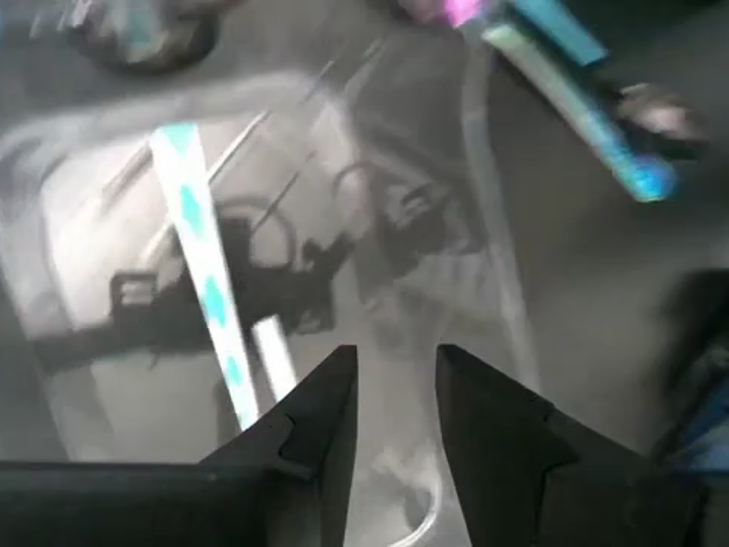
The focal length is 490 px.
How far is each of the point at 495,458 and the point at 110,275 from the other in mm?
170

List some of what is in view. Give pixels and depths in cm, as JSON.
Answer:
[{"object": "teal-and-white handle", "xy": [211, 289], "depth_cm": 20.4}]

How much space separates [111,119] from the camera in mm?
187

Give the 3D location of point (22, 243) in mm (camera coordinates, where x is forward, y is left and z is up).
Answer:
(181, 130, 11)

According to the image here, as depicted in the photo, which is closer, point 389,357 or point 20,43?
point 20,43

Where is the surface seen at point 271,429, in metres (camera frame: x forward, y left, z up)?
(0.066, 0.013, -0.021)

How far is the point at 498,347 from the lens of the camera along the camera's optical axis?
25.0cm

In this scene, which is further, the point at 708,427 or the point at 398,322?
the point at 708,427

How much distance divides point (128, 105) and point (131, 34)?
0.086 ft

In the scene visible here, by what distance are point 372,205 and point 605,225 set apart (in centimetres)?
13.1

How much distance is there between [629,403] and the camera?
0.278 meters

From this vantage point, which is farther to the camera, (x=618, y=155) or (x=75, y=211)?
(x=618, y=155)

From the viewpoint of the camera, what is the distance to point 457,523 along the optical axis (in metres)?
0.249

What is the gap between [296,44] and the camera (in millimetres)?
209

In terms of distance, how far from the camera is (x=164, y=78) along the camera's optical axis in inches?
7.56

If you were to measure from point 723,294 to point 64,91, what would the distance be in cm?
35.5

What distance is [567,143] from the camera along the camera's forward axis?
0.255 m

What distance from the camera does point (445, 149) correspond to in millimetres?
234
